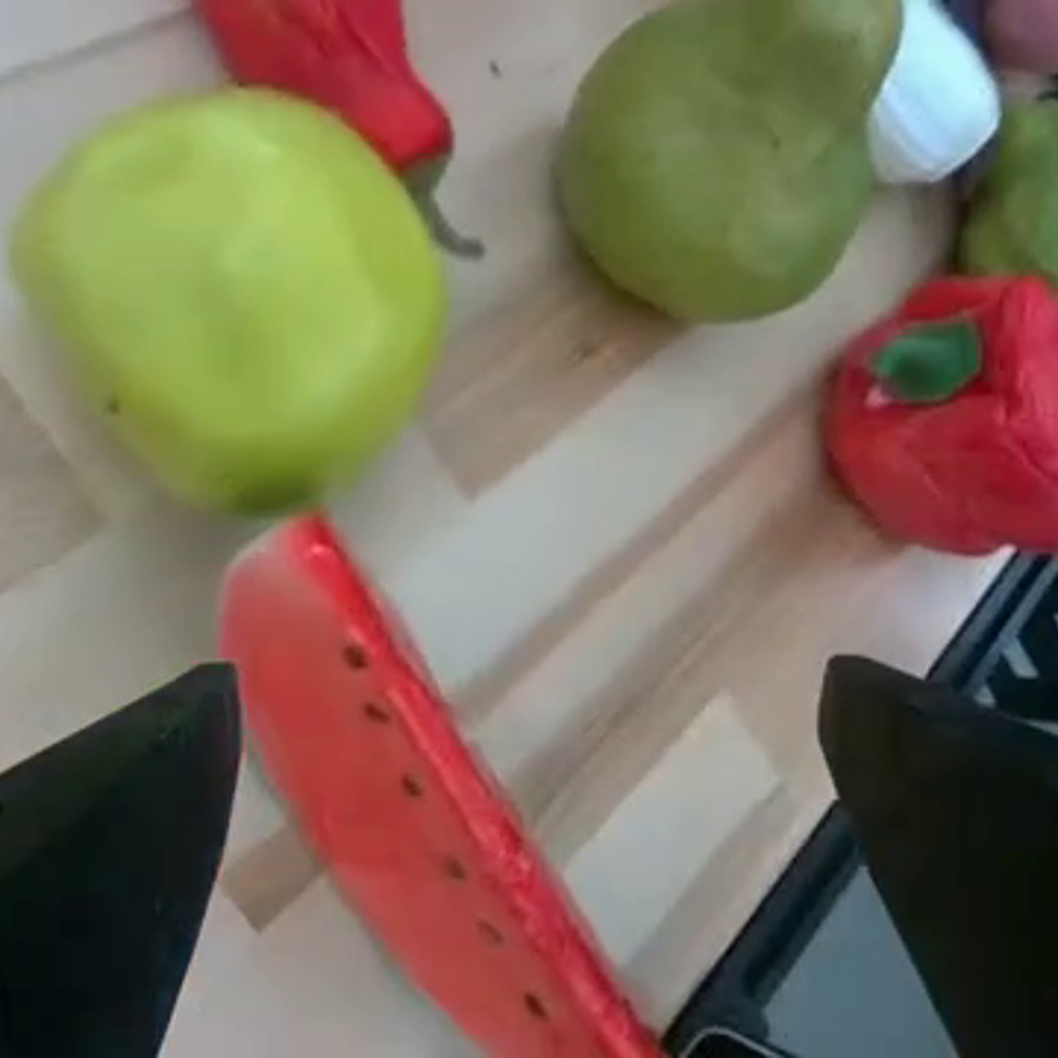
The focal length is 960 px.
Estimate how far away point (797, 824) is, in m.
0.281
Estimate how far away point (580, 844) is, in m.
0.243
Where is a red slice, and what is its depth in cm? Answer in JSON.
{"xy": [407, 818], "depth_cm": 16.6}
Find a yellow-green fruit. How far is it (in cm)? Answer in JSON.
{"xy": [221, 254], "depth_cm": 14.6}
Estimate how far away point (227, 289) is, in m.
0.147
